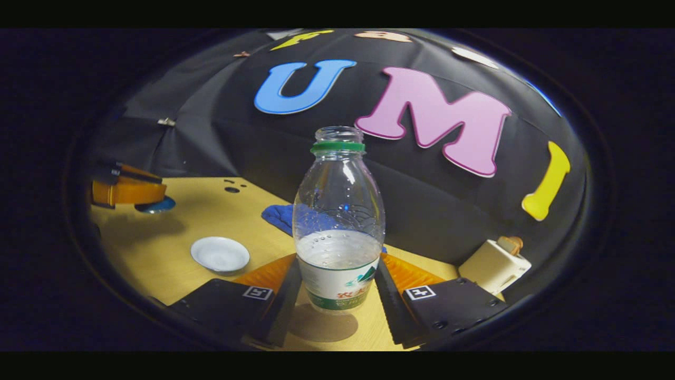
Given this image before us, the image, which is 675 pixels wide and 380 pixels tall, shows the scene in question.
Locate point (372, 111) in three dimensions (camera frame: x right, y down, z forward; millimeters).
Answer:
(94, -260, 405)

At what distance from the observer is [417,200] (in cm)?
45.3

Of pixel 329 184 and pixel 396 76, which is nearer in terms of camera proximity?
pixel 329 184

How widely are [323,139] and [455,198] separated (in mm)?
473

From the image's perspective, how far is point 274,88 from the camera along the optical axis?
0.430 meters

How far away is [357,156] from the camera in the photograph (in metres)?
0.104

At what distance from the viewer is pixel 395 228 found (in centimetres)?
50.8

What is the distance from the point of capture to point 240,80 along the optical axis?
0.418m

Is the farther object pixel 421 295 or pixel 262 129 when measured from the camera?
pixel 262 129

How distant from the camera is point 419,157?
410 millimetres

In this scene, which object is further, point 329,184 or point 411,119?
point 411,119

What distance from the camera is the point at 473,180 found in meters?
0.372

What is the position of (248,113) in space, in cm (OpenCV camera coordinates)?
(-31.8, -32.6, 46.9)

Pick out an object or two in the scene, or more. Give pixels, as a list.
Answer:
- cream toaster-like box (494,267)
- round brown coaster (322,328)
- clear water bottle (338,221)

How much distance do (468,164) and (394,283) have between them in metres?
0.458

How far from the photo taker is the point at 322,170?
101mm

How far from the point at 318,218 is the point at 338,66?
550 mm

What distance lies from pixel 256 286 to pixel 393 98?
0.507 m
